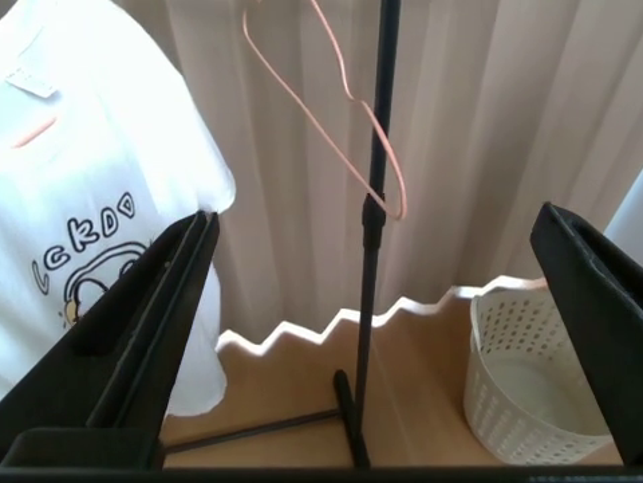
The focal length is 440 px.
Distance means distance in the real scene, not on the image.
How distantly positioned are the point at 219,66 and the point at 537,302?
0.96 metres

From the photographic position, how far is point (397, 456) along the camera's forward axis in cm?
114.5

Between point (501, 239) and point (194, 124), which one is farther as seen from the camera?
point (501, 239)

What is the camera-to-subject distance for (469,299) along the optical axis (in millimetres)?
1502

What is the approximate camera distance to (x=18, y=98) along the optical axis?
0.45 meters

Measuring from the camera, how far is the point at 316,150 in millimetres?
974

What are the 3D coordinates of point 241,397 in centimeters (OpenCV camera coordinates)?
(-22.9, 45.2, 128.2)

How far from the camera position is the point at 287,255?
119.7cm

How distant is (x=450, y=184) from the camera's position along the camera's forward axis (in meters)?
1.11

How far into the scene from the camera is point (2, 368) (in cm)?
43.6

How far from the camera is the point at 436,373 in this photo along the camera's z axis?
1316 mm

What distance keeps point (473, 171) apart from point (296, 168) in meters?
0.45

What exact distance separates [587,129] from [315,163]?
708 millimetres

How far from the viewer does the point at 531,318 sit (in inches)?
46.08

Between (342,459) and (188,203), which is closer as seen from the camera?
(188,203)

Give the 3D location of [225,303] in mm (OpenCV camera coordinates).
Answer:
(-269, 175, 1254)

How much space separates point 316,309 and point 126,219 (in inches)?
31.43

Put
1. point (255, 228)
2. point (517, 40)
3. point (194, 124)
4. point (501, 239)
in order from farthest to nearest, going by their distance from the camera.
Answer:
point (501, 239), point (255, 228), point (517, 40), point (194, 124)

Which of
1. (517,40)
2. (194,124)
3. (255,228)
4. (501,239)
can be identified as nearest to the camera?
(194,124)

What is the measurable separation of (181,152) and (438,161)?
24.56 inches

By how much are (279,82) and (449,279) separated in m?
0.84

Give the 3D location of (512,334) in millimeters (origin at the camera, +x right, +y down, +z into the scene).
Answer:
(546, 265, 1224)

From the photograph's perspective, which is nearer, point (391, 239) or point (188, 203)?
point (188, 203)
